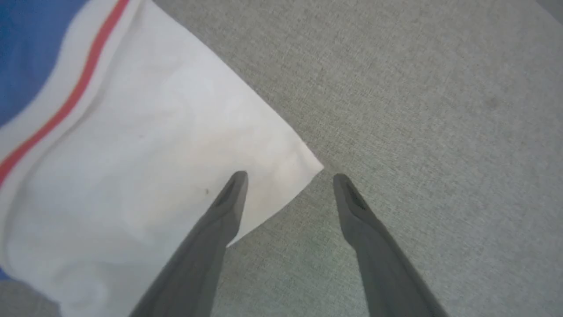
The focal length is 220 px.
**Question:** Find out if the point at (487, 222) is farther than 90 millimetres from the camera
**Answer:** Yes

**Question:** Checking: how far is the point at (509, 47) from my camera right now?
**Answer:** 136 millimetres

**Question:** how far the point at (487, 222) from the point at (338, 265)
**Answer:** 98 millimetres

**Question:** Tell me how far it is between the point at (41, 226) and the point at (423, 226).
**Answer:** 205 millimetres

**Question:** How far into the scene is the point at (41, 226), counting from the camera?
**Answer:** 103 millimetres

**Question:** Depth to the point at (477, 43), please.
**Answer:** 132 millimetres

